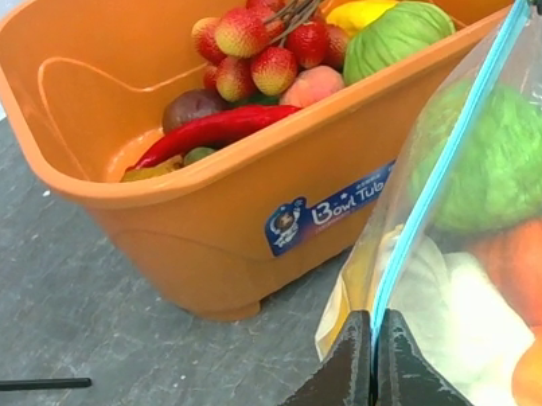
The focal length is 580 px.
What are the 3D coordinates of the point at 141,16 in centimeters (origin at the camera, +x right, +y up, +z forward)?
(-10.6, 15.7, 53.7)

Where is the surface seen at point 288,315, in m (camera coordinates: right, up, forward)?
(0.014, -0.085, 0.440)

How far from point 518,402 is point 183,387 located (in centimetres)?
28.0

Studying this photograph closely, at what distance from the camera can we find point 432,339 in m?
0.187

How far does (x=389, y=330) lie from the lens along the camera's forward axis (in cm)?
12.3

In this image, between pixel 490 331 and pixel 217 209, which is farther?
pixel 217 209

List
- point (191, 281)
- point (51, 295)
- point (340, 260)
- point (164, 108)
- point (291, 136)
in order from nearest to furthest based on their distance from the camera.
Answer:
point (291, 136) → point (191, 281) → point (340, 260) → point (51, 295) → point (164, 108)

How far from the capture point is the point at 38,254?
550 millimetres

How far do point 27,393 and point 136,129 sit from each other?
0.818ft

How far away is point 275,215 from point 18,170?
37.1 centimetres

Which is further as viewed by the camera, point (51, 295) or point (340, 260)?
point (51, 295)

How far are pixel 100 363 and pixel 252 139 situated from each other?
9.16 inches

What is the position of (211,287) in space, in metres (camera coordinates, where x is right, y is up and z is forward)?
(-0.038, -0.057, 0.402)

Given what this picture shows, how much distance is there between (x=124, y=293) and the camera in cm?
49.4

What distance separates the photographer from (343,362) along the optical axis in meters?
0.104

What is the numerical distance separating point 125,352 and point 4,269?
0.160 m

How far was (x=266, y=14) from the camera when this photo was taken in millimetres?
490

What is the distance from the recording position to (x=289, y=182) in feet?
1.177

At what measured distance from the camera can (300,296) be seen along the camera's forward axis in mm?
449

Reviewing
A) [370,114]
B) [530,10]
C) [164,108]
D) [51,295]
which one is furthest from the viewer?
[164,108]

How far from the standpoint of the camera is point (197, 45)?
527 mm

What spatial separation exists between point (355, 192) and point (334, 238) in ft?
0.140

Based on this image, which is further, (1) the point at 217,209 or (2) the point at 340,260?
(2) the point at 340,260
